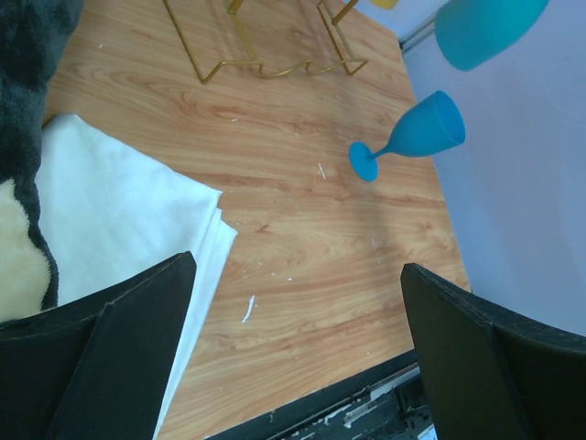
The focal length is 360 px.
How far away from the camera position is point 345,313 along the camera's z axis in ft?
1.626

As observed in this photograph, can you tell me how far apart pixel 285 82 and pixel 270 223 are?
9.46 inches

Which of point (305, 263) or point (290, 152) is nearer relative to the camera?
point (305, 263)

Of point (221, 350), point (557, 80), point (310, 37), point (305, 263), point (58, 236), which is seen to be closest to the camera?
point (58, 236)

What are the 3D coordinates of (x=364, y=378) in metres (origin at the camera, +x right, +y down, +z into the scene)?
(0.091, 0.213, 0.489)

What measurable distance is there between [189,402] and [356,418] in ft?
0.760

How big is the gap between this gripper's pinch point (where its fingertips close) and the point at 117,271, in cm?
22.9

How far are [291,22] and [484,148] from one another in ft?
1.650

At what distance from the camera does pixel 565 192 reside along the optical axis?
2.261 ft

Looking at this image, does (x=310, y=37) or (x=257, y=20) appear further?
(x=310, y=37)

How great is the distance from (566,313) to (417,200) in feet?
1.198

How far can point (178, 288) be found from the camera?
0.428 feet

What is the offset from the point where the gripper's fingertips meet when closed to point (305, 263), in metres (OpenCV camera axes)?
(0.010, 0.035, 0.326)

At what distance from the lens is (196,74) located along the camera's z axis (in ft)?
1.473

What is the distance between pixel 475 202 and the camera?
2.678 ft

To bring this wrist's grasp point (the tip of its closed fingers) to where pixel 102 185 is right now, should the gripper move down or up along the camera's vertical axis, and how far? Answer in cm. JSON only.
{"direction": "up", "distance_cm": 5.3}

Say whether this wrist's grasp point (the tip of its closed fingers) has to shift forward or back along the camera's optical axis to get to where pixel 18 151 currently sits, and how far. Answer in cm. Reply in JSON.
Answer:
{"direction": "forward", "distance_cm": 4.2}

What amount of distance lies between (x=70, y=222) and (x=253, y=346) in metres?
0.217

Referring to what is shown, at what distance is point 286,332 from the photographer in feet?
1.391

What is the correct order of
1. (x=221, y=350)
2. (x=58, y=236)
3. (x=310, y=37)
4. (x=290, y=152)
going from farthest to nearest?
(x=310, y=37) > (x=290, y=152) > (x=221, y=350) > (x=58, y=236)

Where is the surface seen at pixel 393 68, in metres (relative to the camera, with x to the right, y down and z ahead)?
(0.219, -0.358, 0.822)

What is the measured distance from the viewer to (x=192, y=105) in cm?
43.2

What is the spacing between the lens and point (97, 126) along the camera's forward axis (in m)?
0.351

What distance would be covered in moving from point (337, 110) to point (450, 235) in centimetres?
36.6

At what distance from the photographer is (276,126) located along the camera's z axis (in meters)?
0.515

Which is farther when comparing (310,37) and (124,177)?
(310,37)

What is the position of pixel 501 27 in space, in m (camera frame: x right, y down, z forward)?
(0.212, -0.204, 0.369)
